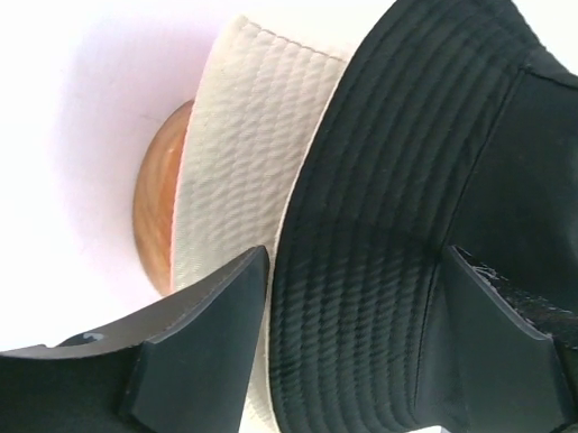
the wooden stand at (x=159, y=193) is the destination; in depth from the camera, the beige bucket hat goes farther
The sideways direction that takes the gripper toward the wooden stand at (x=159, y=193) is left.
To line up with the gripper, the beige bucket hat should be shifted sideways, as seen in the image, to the right.
